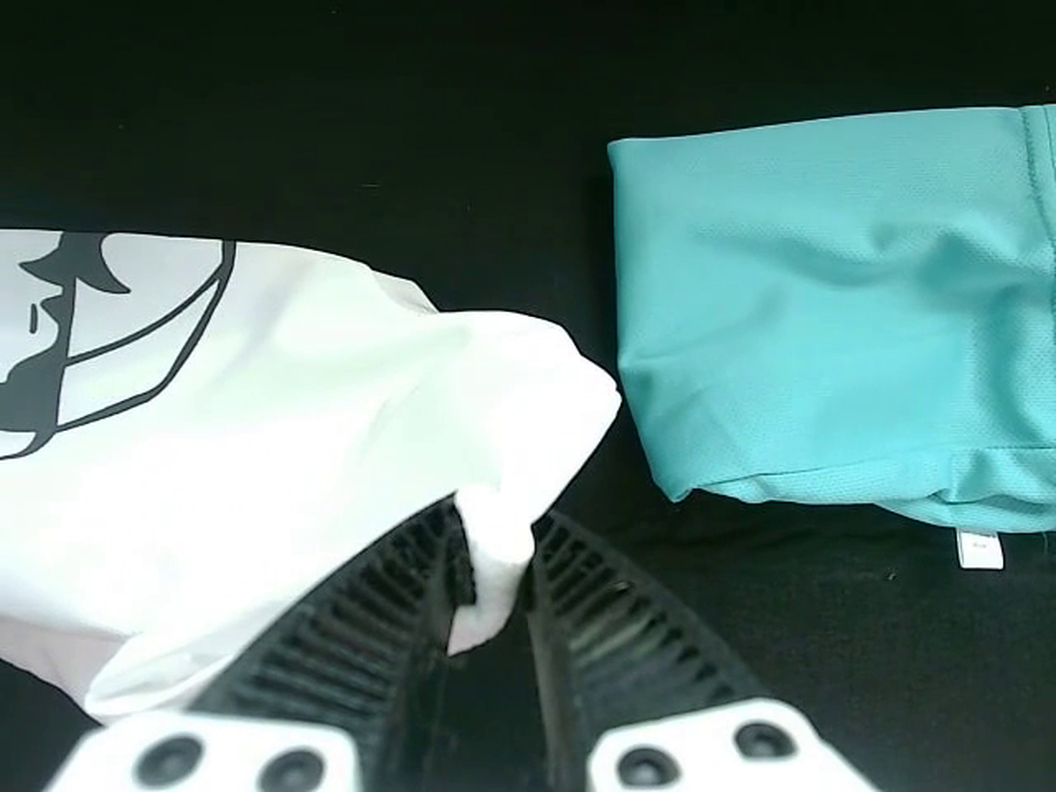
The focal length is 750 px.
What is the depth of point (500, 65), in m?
0.29
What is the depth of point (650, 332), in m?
0.26
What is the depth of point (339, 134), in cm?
28.8
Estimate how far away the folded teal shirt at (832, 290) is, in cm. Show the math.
Real size ~ 13.6 cm
Opposite edges: (832, 119), (832, 504)
Apparent size = 504 - 119 = 385 px
Depth = focal length * real size / apparent size = 750 * 13.6 / 385 = 26.5 cm
